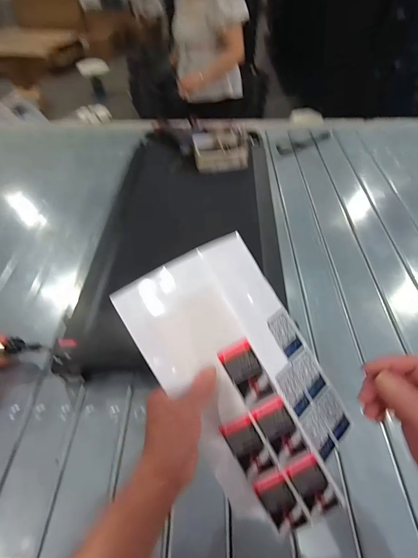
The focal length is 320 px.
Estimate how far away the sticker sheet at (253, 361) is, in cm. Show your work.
Edge pixels: (173, 262), (323, 513)
Actual size: about 30.7 cm
Size in pixels = sqrt((323 - 173)^2 + (513 - 262)^2) = 292 px
Depth = focal length * actual size / size in pixels = 320 * 30.7 / 292 = 33.6 cm
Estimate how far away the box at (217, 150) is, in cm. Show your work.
Edge pixels: (193, 150), (249, 150)
Actual size: about 19.6 cm
Size in pixels = 249 - 193 = 56 px
Depth = focal length * actual size / size in pixels = 320 * 19.6 / 56 = 112.0 cm
